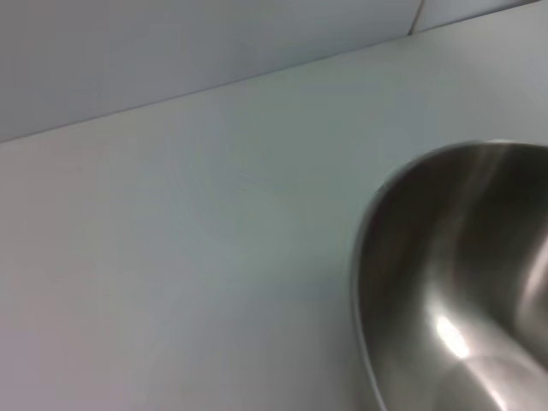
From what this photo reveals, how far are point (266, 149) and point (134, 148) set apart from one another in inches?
3.63

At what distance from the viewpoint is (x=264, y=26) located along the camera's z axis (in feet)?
1.306

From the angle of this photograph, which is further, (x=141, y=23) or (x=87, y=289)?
(x=141, y=23)

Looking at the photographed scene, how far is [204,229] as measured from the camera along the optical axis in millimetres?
317

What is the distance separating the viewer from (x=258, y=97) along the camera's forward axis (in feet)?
1.363

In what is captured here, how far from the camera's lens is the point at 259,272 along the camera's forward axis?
0.992 feet

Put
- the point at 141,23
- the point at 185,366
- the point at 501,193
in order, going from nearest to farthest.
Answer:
1. the point at 185,366
2. the point at 501,193
3. the point at 141,23

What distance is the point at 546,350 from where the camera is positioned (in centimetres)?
29.2

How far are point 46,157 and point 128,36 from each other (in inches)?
3.67

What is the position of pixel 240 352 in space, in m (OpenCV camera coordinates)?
(-0.014, 0.074, 0.268)

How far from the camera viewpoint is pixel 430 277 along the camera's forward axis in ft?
0.999

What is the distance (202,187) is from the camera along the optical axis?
0.340 metres

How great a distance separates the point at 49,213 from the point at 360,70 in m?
0.293

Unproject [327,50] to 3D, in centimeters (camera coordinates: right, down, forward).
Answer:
(5.3, -13.9, 46.5)

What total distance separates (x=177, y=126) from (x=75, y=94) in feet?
0.230

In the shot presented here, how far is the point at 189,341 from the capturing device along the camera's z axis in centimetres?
26.7

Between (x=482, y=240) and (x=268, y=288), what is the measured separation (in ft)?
0.420

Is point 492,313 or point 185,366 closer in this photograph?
point 185,366

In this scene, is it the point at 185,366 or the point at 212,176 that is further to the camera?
the point at 212,176

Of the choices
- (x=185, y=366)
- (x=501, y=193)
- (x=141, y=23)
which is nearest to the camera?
(x=185, y=366)

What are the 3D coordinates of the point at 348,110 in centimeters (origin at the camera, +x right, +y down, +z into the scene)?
(6.6, -8.0, 42.5)

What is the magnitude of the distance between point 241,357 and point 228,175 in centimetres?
13.1

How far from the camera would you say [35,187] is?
318mm
